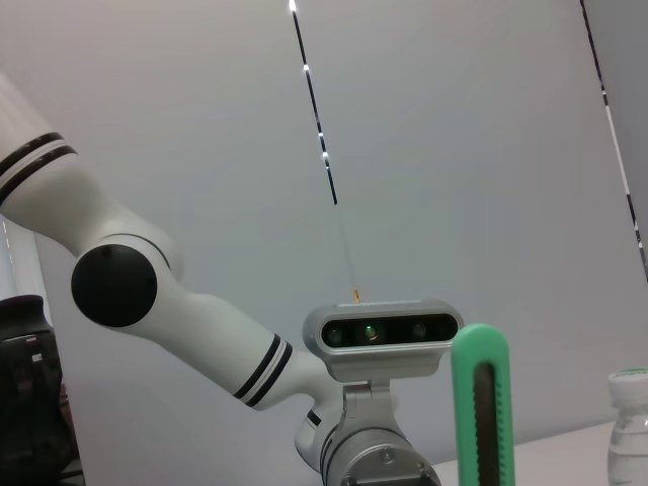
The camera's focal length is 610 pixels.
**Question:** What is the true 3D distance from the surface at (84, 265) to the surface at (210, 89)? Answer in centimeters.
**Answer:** Around 48.3 cm.

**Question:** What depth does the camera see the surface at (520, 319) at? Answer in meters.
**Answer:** Roughly 0.867 m.

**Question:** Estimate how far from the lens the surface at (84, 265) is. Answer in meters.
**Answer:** 0.440 m.

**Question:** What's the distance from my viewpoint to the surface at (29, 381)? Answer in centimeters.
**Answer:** The camera is 324.7 cm from the surface at (29, 381).

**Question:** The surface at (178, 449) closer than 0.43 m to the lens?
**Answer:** Nope

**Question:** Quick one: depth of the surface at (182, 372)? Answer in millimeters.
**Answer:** 849 mm from the camera.

